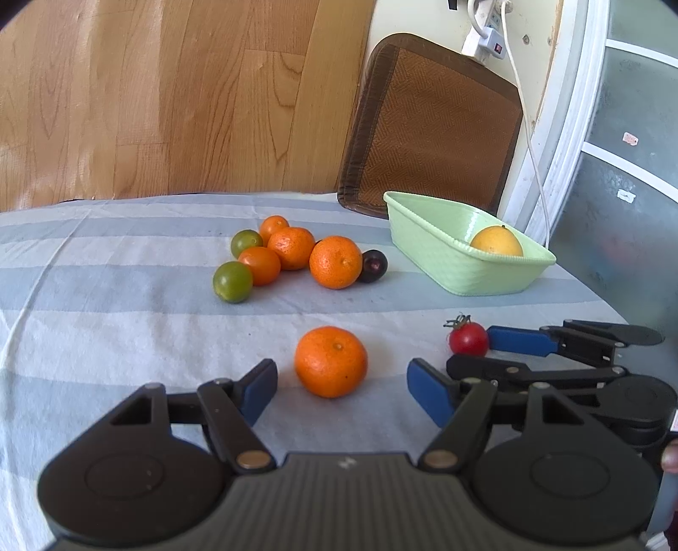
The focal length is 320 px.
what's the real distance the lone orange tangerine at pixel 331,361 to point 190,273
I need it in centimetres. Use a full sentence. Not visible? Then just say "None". As the crow flies, the lone orange tangerine at pixel 331,361 to point 190,273 is 14.5 cm.
